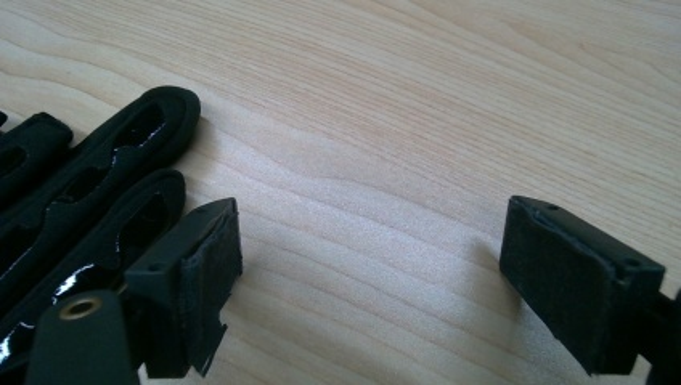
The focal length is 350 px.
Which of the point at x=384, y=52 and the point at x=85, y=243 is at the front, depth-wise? point at x=85, y=243
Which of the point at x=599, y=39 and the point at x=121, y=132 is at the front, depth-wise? point at x=121, y=132
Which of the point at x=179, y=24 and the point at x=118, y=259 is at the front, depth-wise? point at x=118, y=259
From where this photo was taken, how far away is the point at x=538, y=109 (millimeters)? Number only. 138
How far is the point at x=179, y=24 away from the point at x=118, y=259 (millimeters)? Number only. 117
